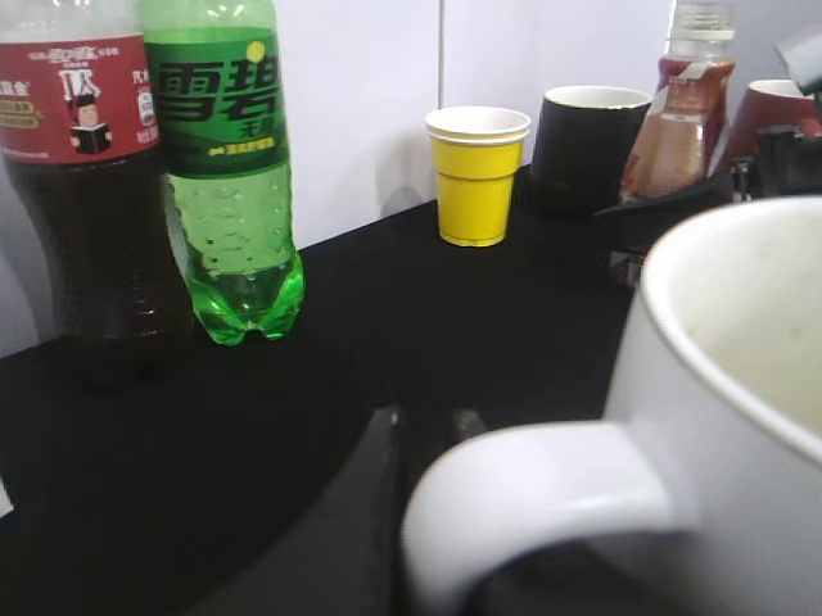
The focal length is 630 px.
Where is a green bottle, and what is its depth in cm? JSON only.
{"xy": [220, 167], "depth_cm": 28.7}
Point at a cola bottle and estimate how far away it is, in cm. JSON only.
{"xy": [80, 179], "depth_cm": 25.3}
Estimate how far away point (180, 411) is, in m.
0.284
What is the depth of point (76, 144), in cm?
24.7
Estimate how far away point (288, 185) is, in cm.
31.7
